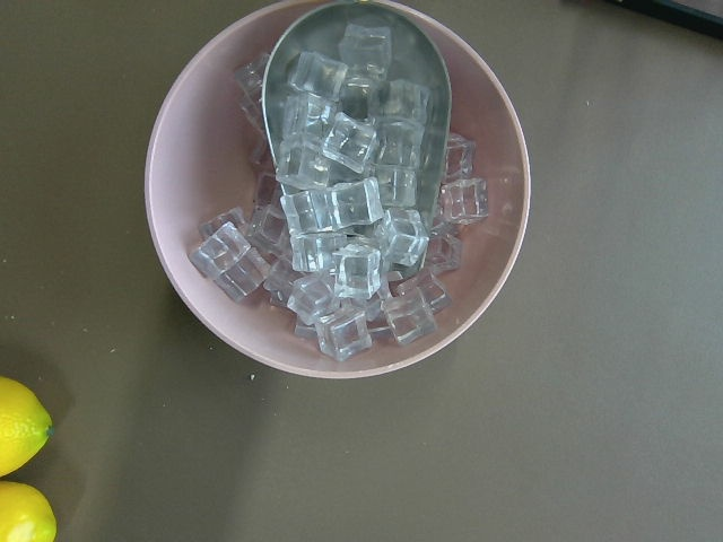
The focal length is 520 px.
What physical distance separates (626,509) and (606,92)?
299 millimetres

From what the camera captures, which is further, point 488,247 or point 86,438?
point 86,438

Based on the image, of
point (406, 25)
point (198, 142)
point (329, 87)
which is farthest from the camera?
point (198, 142)

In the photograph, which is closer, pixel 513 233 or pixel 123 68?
pixel 513 233

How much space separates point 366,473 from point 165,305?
0.18m

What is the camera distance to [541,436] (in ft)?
1.22

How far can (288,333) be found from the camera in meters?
0.32

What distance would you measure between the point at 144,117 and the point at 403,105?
0.20 m

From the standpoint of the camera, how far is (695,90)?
0.37m

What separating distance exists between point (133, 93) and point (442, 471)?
344 mm

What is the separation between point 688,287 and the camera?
37.3cm

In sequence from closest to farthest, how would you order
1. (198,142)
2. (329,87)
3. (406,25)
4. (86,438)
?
1. (406,25)
2. (329,87)
3. (198,142)
4. (86,438)

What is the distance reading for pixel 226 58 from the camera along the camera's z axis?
0.941 ft

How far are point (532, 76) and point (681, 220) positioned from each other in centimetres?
14.9

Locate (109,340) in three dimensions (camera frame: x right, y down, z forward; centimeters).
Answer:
(-17.8, 5.0, 36.6)

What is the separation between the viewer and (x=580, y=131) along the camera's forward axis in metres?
0.37

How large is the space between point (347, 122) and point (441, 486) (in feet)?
0.85

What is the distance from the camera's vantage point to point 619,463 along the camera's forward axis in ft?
1.22

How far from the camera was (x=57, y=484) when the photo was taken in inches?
14.38

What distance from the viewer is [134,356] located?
367mm

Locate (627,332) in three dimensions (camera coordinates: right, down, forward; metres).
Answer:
(0.189, 0.045, 0.373)

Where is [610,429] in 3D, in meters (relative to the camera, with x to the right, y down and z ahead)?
(0.177, 0.115, 0.373)

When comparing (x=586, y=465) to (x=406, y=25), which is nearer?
(x=406, y=25)
